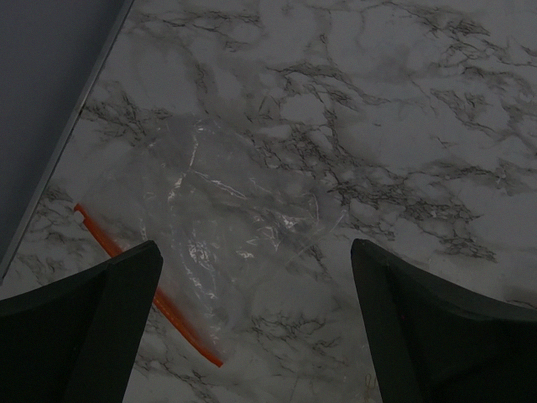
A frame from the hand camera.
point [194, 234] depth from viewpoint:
41 cm
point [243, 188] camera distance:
41 cm
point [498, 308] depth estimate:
7 cm
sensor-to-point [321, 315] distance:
39 cm
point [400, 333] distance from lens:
10 cm
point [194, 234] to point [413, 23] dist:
38 cm
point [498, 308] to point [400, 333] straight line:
3 cm
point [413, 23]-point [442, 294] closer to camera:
point [442, 294]
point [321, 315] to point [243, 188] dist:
18 cm
